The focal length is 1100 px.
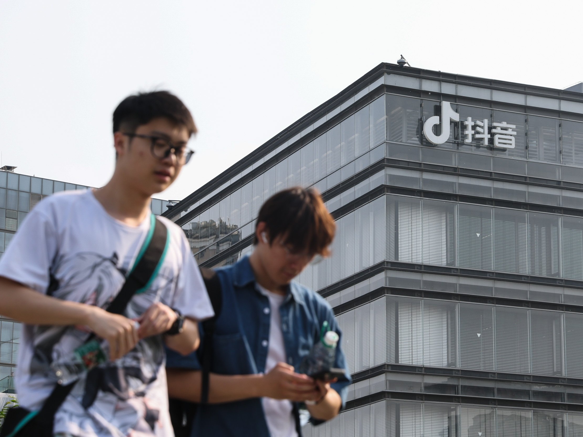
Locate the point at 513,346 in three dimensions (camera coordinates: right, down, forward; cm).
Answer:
(669, 386, 3312)

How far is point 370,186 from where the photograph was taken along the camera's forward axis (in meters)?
33.8

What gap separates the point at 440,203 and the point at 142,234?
30.1m

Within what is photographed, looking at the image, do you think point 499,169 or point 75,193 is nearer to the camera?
point 75,193

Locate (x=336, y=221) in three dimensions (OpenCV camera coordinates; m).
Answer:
(1.43, 0.09, 34.73)

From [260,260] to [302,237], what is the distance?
0.35 meters

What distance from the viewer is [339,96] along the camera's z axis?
36329mm

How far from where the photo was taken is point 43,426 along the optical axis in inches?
135

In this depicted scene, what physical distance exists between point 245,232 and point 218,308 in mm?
37077

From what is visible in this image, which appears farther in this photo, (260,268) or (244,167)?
(244,167)

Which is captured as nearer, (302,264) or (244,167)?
(302,264)

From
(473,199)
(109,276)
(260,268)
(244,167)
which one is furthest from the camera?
(244,167)

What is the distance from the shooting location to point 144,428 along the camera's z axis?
143 inches

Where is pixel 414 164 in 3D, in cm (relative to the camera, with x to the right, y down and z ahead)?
(374, -165, 3349)

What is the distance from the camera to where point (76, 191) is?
3.91m

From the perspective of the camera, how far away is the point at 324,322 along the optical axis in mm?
4454

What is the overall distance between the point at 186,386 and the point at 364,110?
31.1 m

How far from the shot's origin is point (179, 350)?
3833 mm

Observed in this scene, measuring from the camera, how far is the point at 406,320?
32.3m

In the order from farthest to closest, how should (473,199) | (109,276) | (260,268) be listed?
(473,199) > (260,268) > (109,276)

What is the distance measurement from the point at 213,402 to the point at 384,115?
29.9 meters

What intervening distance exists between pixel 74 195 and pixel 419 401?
2872cm

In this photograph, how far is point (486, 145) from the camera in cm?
3425
